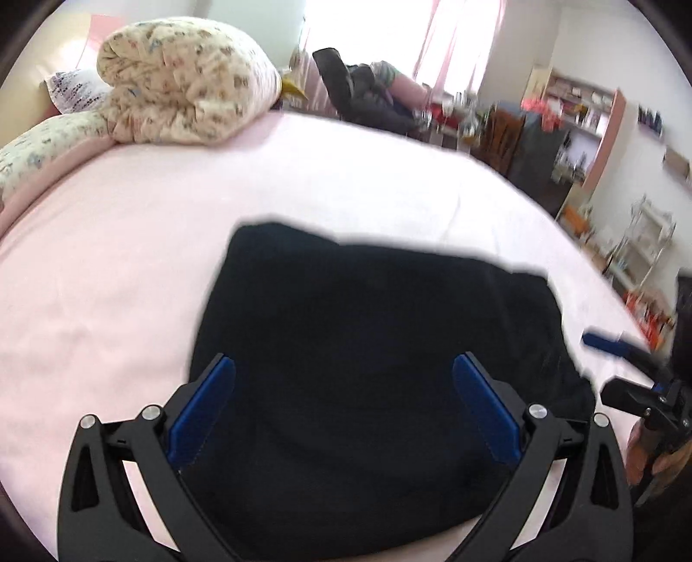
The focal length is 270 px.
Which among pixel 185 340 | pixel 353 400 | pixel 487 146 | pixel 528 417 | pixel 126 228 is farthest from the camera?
pixel 487 146

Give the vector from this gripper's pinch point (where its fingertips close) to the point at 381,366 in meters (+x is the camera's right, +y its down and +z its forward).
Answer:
(0.023, 0.015, 0.023)

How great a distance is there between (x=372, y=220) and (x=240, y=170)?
0.252 metres

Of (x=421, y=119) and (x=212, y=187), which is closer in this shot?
(x=212, y=187)

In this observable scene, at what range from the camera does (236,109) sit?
436mm

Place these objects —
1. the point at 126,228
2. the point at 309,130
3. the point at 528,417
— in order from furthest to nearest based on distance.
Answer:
1. the point at 309,130
2. the point at 126,228
3. the point at 528,417

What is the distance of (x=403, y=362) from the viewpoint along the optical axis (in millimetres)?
159

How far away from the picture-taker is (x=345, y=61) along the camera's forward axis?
115.6 cm

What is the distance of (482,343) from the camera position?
0.189m

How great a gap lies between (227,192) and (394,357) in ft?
1.075

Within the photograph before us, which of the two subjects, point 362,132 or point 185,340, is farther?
point 362,132

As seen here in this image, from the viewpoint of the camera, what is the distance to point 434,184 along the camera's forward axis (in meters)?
0.634

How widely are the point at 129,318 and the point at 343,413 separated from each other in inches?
7.20

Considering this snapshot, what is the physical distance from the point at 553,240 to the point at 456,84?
2190 millimetres

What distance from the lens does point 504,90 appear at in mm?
1829

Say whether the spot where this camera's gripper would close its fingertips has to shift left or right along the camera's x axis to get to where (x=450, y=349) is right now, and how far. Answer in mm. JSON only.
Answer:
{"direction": "right", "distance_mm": 75}

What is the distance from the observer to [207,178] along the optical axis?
1.205 feet

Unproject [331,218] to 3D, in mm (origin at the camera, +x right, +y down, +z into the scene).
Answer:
(-18, -90, 362)

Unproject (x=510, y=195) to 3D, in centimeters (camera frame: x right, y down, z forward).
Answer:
(65.4, -34.6, 86.1)

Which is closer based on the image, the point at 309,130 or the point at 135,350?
the point at 135,350

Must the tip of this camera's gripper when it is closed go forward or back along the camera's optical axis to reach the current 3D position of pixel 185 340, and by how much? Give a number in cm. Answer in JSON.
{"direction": "forward", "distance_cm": 4.1}

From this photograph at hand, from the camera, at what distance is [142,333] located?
0.160m

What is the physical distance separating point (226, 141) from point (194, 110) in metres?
0.121

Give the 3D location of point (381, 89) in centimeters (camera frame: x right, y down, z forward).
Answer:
(22.0, -115.9, 127.7)

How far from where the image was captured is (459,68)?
1722 mm

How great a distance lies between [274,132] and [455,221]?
1.814 ft

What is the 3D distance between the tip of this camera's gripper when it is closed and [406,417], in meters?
0.055
